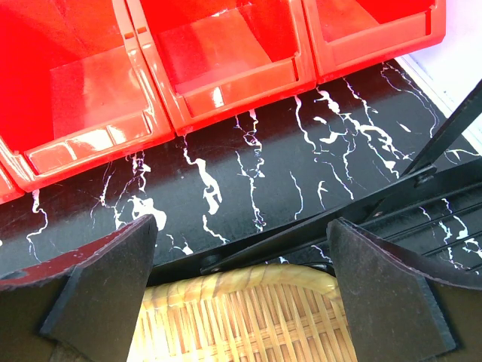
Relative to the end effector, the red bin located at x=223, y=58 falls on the left.
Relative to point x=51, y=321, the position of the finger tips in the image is higher.
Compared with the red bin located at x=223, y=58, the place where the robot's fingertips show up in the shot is lower.
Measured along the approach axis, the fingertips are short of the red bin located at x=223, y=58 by 8.4 in.
